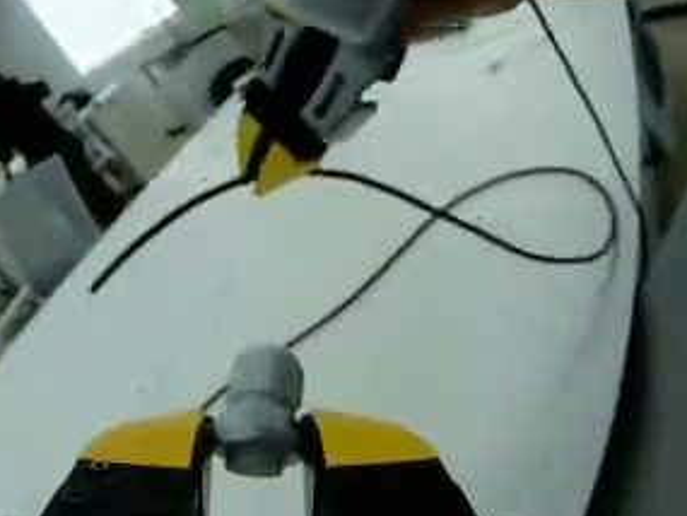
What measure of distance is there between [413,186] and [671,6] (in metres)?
2.121

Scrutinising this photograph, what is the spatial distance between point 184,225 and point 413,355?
64.2cm

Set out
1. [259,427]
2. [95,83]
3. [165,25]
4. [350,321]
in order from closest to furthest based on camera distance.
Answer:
1. [259,427]
2. [350,321]
3. [165,25]
4. [95,83]

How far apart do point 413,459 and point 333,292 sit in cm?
56.7

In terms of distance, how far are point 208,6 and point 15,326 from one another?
7.249 ft

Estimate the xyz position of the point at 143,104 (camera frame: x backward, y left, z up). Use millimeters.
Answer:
(-3194, 1360, 1039)

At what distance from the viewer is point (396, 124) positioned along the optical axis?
89.0 centimetres

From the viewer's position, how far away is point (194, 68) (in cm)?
161.2

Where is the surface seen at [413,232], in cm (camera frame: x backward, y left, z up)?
(-66.6, -9.2, 3.2)

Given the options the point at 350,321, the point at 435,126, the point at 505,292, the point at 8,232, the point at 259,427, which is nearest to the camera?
the point at 259,427

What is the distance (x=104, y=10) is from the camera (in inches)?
117.84

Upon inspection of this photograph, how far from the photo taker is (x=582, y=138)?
620 millimetres

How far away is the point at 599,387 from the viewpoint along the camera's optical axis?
15.84 inches

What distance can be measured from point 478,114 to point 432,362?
44.4 cm

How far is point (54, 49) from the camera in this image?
3471mm

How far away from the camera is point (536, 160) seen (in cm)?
64.2

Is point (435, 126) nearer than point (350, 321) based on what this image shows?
No

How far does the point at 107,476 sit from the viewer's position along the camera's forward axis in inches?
2.94

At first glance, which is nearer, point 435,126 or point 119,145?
point 435,126

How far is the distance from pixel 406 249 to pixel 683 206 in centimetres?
36.3

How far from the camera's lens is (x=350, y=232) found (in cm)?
73.3

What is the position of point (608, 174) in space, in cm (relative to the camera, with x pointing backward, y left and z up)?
(-55.8, -32.6, 8.8)
